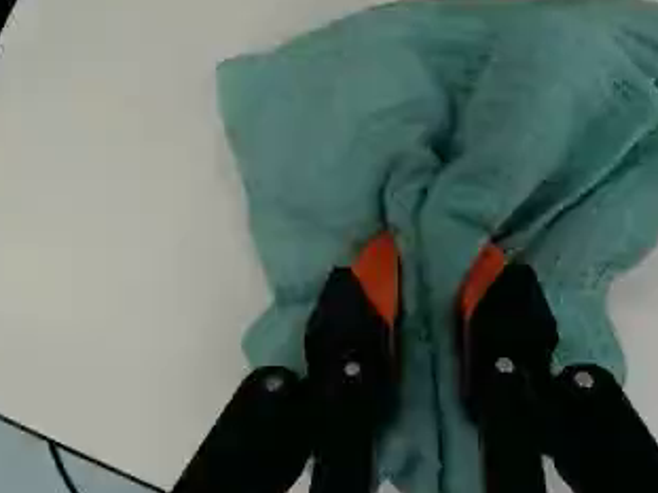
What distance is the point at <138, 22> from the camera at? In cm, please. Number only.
22.2
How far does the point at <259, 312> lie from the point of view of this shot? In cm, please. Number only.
20.6
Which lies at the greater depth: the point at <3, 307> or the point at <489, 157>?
point at <3, 307>
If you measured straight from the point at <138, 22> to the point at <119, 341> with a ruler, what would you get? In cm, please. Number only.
13.1
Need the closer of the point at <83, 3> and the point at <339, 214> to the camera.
point at <339, 214>
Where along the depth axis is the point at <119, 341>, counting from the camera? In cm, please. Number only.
22.3
